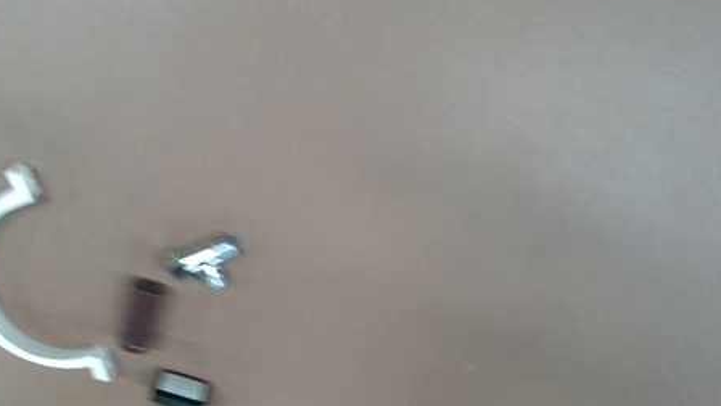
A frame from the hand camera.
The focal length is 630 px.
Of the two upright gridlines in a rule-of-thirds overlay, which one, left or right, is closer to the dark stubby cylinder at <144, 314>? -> left
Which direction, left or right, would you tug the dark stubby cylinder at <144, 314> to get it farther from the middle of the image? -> left
